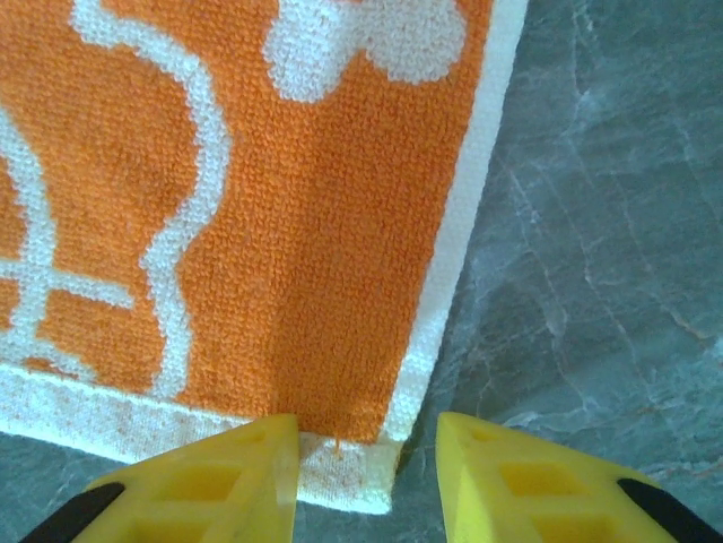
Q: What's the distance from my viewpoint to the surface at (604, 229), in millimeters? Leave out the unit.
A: 90
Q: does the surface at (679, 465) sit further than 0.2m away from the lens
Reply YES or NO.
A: NO.
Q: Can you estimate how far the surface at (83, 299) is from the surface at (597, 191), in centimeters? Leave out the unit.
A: 10.9
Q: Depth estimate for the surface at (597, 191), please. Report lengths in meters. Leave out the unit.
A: 0.089
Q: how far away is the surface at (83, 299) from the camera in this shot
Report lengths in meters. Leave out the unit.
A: 0.093
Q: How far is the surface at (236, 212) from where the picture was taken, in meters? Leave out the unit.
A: 0.089
